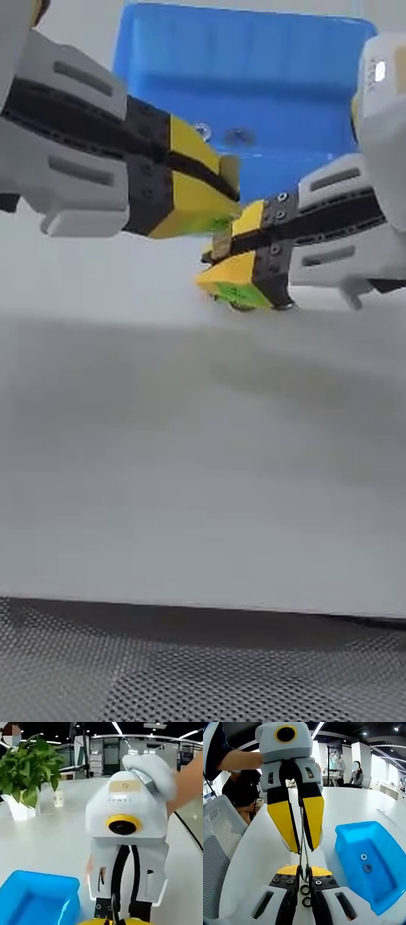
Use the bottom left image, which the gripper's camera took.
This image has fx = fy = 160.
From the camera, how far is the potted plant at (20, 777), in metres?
0.514 m.
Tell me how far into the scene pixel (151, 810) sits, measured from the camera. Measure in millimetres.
It's about 122 mm away.
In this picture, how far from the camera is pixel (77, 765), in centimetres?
192.2 cm.
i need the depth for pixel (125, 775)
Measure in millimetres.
133 mm or so.
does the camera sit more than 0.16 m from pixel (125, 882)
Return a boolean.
true
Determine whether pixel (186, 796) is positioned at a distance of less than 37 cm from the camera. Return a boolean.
true
